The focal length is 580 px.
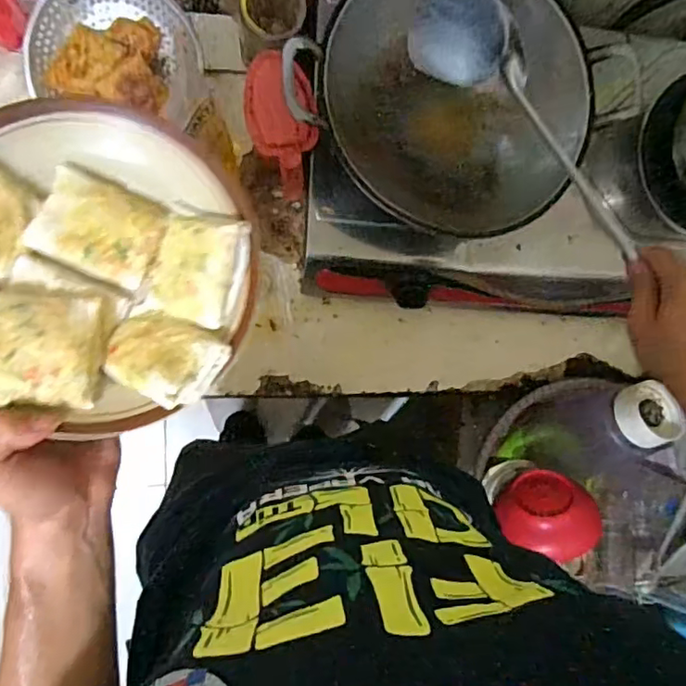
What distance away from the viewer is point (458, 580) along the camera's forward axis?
0.305 metres

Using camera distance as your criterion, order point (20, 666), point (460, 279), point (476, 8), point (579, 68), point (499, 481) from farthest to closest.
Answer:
point (499, 481), point (460, 279), point (579, 68), point (476, 8), point (20, 666)

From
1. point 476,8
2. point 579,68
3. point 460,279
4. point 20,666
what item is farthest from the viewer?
point 460,279

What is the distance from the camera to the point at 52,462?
0.355 m

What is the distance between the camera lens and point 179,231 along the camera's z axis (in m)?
0.382

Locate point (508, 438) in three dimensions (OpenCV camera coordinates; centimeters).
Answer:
(26.4, 15.4, 92.2)

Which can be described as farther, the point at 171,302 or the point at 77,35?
the point at 77,35

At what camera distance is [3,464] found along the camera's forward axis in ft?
1.086

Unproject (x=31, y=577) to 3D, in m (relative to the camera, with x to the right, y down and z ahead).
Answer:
(-0.193, 0.145, 0.358)

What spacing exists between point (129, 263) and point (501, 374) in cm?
64.3

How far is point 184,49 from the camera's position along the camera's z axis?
724 mm

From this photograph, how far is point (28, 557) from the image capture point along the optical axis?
14.03 inches

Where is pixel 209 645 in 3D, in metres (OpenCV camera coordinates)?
(-0.061, 0.139, 0.264)

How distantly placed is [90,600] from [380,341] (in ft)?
1.801

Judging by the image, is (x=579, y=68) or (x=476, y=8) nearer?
(x=476, y=8)

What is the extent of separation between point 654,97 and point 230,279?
68.5cm

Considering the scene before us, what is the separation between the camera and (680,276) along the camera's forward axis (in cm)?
43.4

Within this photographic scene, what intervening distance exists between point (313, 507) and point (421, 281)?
43.2 centimetres

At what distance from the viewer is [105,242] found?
37.8cm

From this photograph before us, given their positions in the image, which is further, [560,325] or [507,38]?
[560,325]

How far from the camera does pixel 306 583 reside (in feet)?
0.994

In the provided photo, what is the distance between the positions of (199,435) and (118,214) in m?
1.047

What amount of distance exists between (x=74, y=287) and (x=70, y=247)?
0.087 feet
